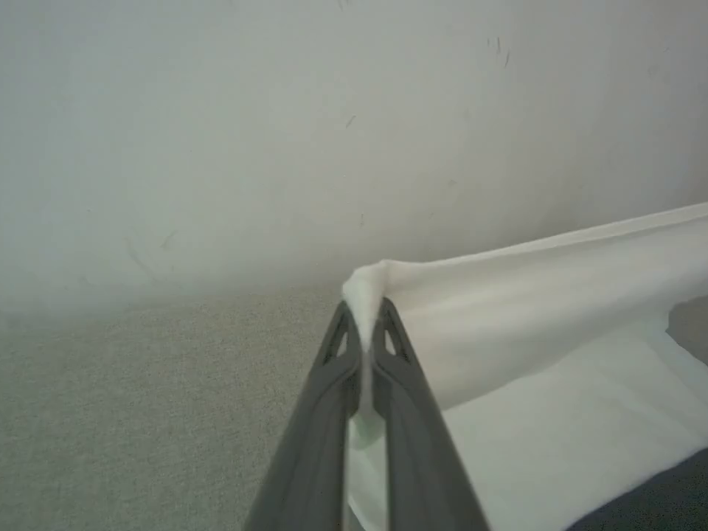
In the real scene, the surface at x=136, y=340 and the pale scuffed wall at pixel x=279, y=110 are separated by 23.0cm, point to point.
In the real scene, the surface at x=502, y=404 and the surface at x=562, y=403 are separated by 4.5cm, point to point.
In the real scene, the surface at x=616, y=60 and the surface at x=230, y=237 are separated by 51.0cm, point to point.
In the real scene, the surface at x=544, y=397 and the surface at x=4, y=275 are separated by 51.3cm, point to point.
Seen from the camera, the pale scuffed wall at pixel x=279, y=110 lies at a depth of 34.1cm.
